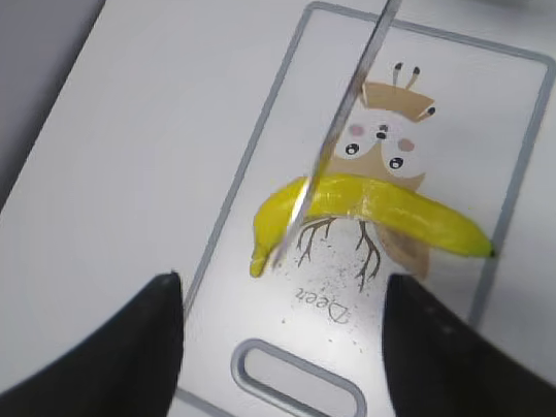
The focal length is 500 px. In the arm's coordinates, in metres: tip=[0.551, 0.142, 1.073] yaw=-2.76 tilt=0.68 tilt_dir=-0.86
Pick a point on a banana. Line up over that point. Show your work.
Banana: pixel (372, 202)
Going straight down, the gripper lands at: (372, 319)
Error right in the image ≈ 0.007 m
Error up in the image ≈ 0.084 m
Image right, in the arm's axes = (cos(yaw), sin(yaw)) = (cos(-2.76), sin(-2.76)) = (-0.928, -0.372)
Image up, in the arm's axes = (-sin(yaw), cos(yaw)) = (0.372, -0.928)
Move = error right × image right + error up × image up = 0.007 × (-0.928, -0.372) + 0.084 × (0.372, -0.928) = (0.025, -0.081) m
New position = tip + move = (0.551, 0.142) + (0.025, -0.081) = (0.576, 0.061) m
Length of the move = √(0.025² + (-0.081)²) = 0.085 m
Lined up already (within 0.02 m)? 0.085 ≥ 0.02, so no
